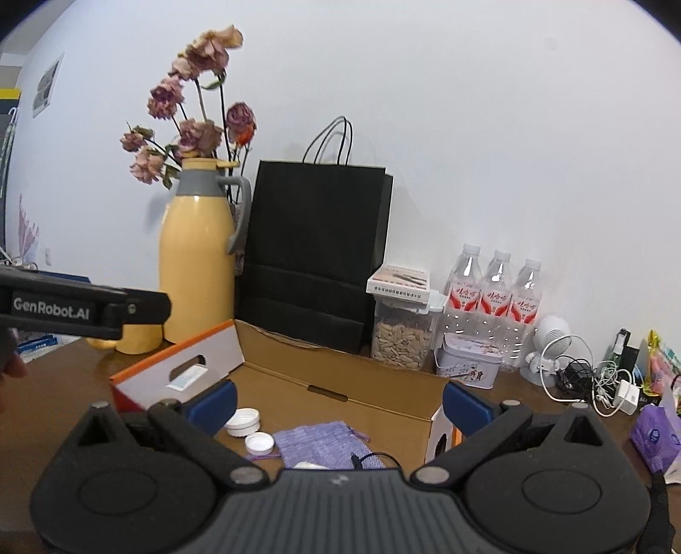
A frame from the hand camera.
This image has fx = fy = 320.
Query: Please tell me the depth of the box seen at column 341, row 379 as seen from the camera. I need it in m. Tell me briefly.
Result: I'd estimate 0.419 m.
Query: The purple pouch seen at column 319, row 441 — depth in m? Tell me briefly.
Result: Around 0.318 m.
Query: distance from the spot at column 77, row 232 to the spot at column 254, row 305 in m? Tell me briefly.
Result: Roughly 0.997 m in a straight line.
Query: Can you estimate how far the box seen at column 341, row 379 is from the spot at column 450, row 182 in m? Tell me briefly.
Result: About 0.419 m, straight-line.
Query: Compute the norm of the vector from the spot at column 590, row 188 to the purple pouch seen at column 319, row 441. I need it in m. Tell me briefly.
Result: 0.667 m
